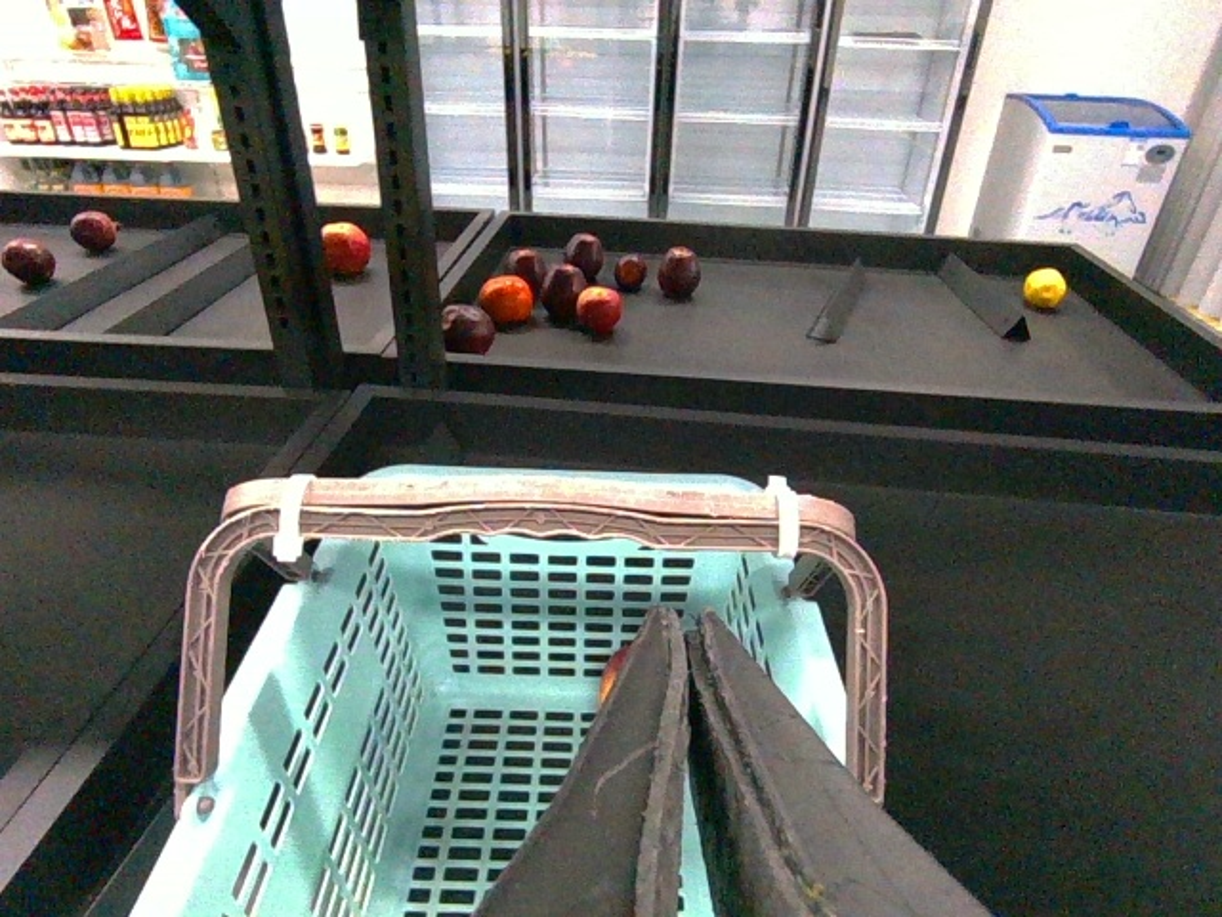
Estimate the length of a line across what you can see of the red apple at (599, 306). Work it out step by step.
Physical size ≈ 7.6 cm
Opposite edges: (599, 287), (599, 335)
Size in pixels = 335 - 287 = 48 px
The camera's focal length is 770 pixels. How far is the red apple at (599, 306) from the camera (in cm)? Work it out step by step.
Depth = focal length × physical size / size in pixels = 770 × 7.6 / 48 = 121.9 cm
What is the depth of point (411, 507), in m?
0.310
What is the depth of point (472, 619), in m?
0.572
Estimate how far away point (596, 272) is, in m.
1.457
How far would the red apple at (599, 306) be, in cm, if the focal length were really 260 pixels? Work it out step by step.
Depth = focal length × physical size / size in pixels = 260 × 7.6 / 48 = 41.2 cm
